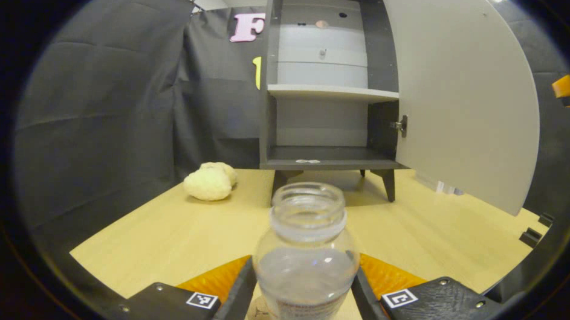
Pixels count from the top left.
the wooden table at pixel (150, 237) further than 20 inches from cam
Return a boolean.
false
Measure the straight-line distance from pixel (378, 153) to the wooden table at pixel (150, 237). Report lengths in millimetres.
Looks like 638 millimetres.
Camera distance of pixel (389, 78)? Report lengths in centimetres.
Estimated at 48.2 centimetres.
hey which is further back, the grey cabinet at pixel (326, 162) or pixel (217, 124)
Pixel (217, 124) is deeper.
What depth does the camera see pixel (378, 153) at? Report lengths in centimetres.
Maybe 52.9 centimetres.
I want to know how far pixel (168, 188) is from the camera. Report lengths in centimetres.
The camera is 96.5 centimetres from pixel (168, 188).
